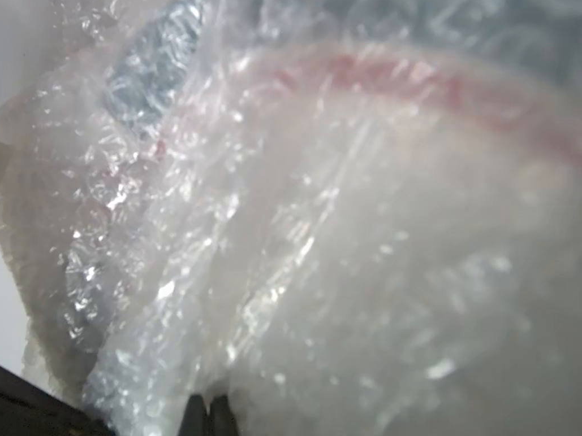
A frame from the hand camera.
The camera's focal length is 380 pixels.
What's the range from the camera to point x=138, y=81 (inches)? -> 3.9
closer to camera: point x=370, y=5 or point x=103, y=294? -> point x=370, y=5
Taking 9.8 in as the threshold, is point x=113, y=145 beyond it from the camera? (yes/no) -> no
Depth estimate for point x=110, y=110, please. [inches] -> 4.1
